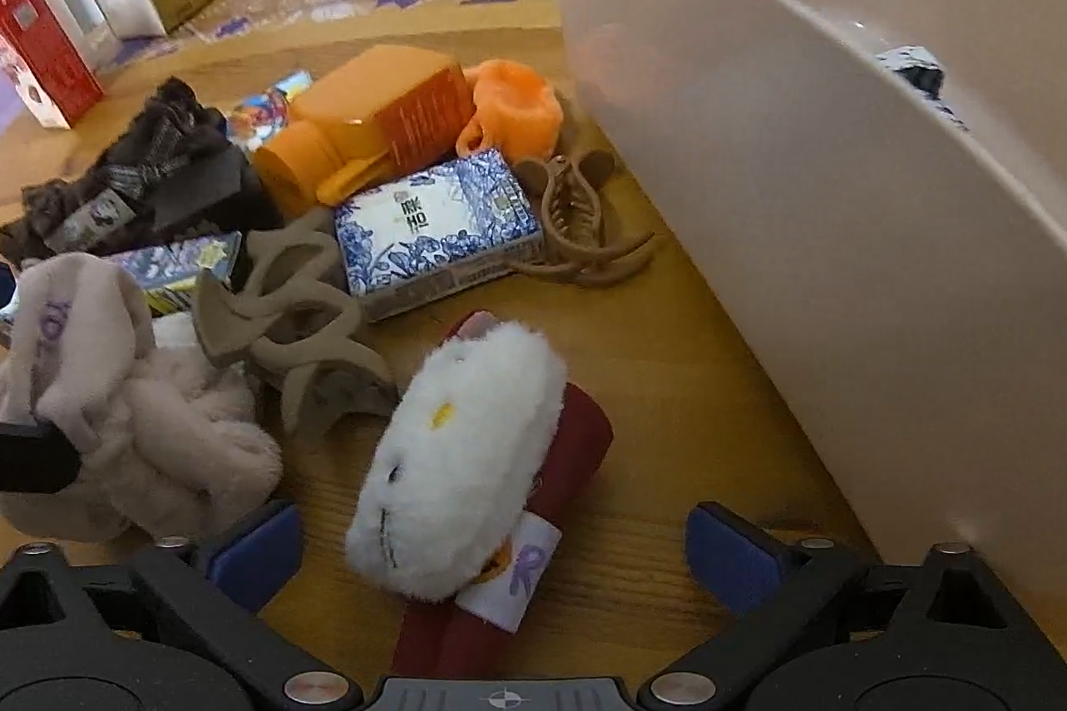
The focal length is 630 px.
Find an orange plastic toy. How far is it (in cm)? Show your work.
Location: (519, 115)
Edges: (475, 108), (562, 119)
Span in the image = sqrt((562 - 475)**2 + (119 - 108)**2) = 88 px
Physical span ~ 3.3 cm
Distance from the camera = focal length * physical span / span in the image = 630 * 3.3 / 88 = 23.6 cm
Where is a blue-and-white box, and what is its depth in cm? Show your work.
Location: (427, 235)
Edges: (345, 266), (526, 199)
Span in the image = sqrt((526 - 345)**2 + (266 - 199)**2) = 193 px
Physical span ~ 6.2 cm
Distance from the camera = focal length * physical span / span in the image = 630 * 6.2 / 193 = 20.2 cm
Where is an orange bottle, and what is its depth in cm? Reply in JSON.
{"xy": [385, 115], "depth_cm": 20.4}
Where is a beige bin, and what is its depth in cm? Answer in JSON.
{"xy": [907, 273], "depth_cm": 8.3}
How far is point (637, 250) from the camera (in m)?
0.198
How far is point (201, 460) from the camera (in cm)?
14.7
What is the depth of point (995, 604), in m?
0.064
